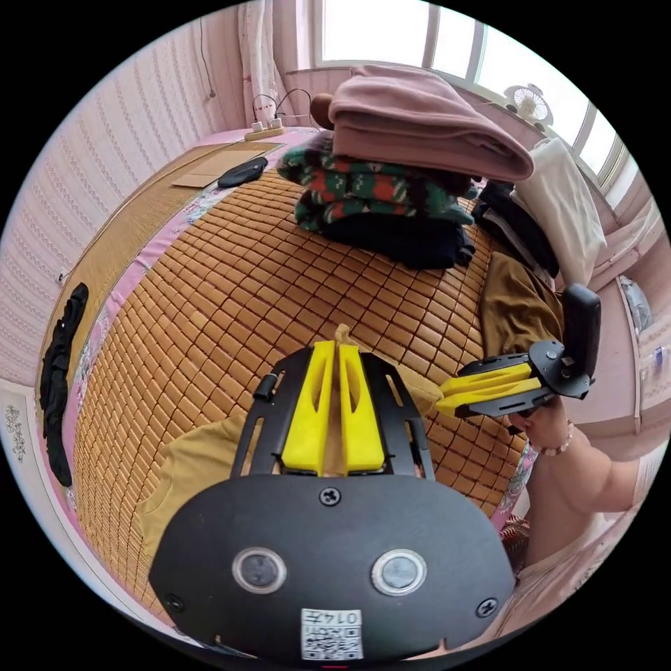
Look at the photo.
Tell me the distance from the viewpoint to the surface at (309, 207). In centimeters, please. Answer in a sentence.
Measured from the camera, the surface at (309, 207) is 31.5 cm away.
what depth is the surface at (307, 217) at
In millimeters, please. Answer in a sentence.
In camera coordinates, the surface at (307, 217) has a depth of 328 mm.
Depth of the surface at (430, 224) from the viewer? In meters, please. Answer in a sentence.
The surface at (430, 224) lies at roughly 0.276 m from the camera.
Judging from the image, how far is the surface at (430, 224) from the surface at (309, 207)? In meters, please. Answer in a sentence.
The 3D distance between the surface at (430, 224) and the surface at (309, 207) comes to 0.221 m.
